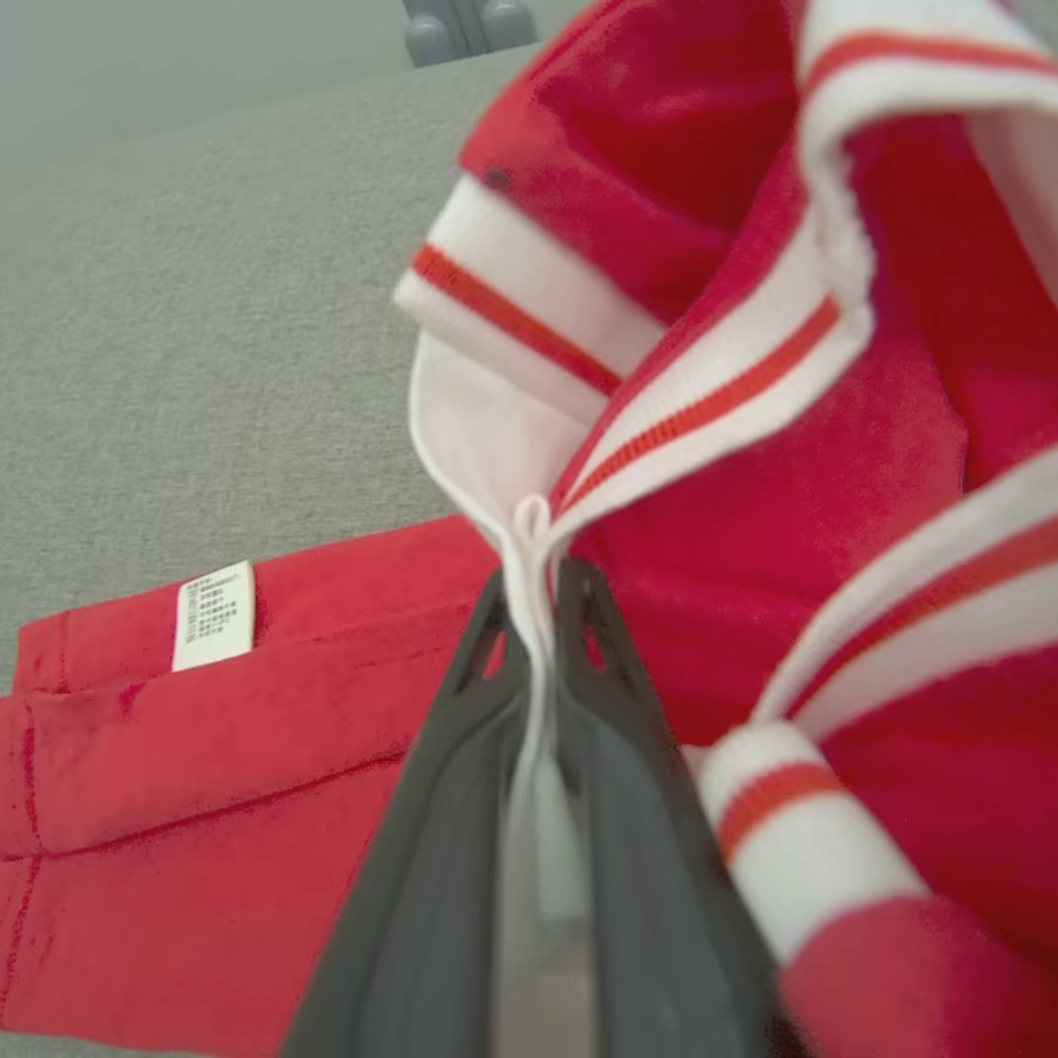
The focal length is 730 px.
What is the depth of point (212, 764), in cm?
20.9
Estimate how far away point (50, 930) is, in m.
0.21
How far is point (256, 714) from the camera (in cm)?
20.9
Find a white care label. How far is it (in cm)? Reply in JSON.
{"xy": [219, 597], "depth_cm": 23.0}
